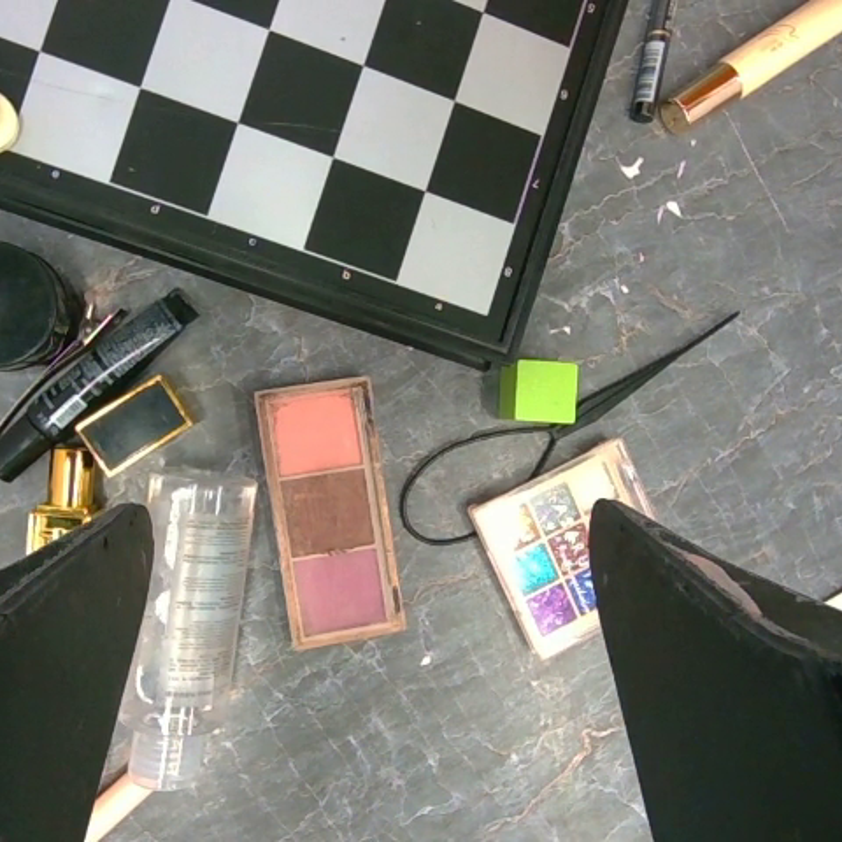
Could you tell me the width of the multicolour palette at pixel (x=320, y=446)? Answer: About 45 mm
The multicolour palette at pixel (x=320, y=446), length end to end? Answer: About 106 mm
Measure how far the chessboard at pixel (x=316, y=148) and the multicolour palette at pixel (x=320, y=446) are from each other. Answer: About 114 mm
